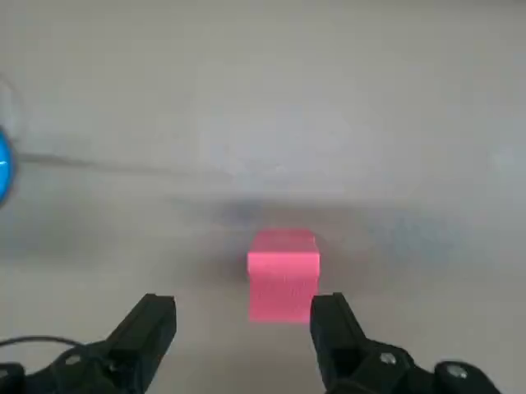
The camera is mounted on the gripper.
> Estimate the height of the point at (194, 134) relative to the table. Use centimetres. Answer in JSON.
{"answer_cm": 0.0}
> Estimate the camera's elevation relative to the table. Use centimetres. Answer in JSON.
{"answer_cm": 37.9}
